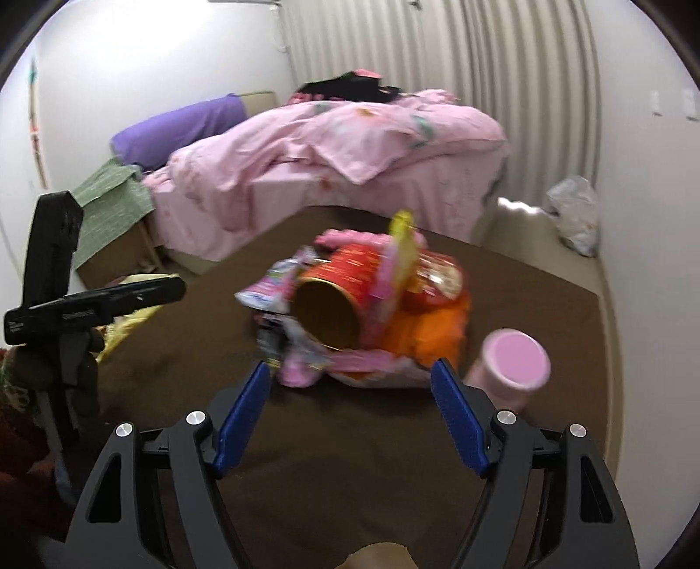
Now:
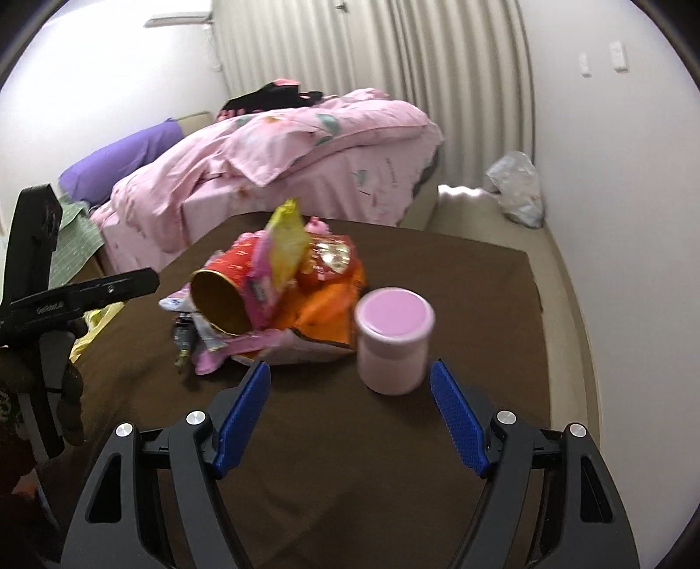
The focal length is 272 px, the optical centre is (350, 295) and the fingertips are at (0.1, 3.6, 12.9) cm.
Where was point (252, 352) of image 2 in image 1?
[358, 372]
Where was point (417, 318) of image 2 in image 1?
[537, 367]
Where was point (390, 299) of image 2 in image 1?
[515, 344]
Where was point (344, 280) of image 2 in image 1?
[453, 307]
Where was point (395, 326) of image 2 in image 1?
[519, 372]
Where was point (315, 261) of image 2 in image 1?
[424, 281]
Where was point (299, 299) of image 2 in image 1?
[405, 319]
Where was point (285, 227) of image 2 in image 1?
[405, 243]
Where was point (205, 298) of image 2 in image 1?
[308, 307]
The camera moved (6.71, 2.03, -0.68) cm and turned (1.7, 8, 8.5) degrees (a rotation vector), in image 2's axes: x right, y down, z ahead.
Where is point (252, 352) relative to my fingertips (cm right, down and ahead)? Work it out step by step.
Match in image 1: (358, 372)
Lens distortion: too large to triangulate
Depth by eye: about 20.9 cm
Right of the camera: about -8.0 cm
Down from the camera: about 4.6 cm
From the fingertips = (right, down, depth) - fingertips = (-8.0, 4.6, 20.9) - (0.1, 3.6, 12.9) = (-8.1, 1.0, 8.0) cm
Between the fingers? no
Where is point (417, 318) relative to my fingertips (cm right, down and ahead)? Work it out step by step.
Match in image 1: (537, 367)
Lens distortion: too large to triangulate
Depth by eye: about 16.7 cm
Right of the camera = (x - centre x) * depth / focal length = (417 - 350) * 16.7 / 272 = 4.1 cm
Down from the camera = (y - centre y) * depth / focal length = (318 - 295) * 16.7 / 272 = 1.4 cm
From the fingertips = (right, down, depth) - fingertips = (4.1, 1.4, 16.7) - (0.1, 3.6, 12.9) = (4.0, -2.2, 3.8) cm
Between the fingers? no
